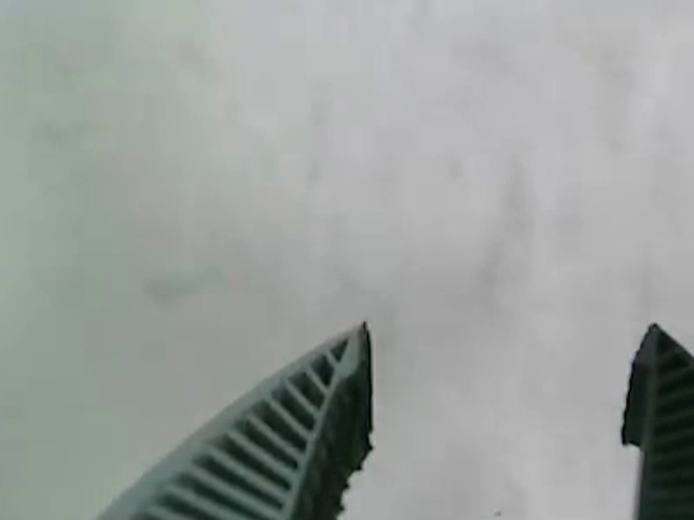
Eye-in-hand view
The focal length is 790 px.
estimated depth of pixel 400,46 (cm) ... 16.0
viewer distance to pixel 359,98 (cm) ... 16.2
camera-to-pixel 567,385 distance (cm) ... 15.0
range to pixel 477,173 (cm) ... 15.6
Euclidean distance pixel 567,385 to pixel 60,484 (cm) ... 10.5
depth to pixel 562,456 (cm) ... 14.9
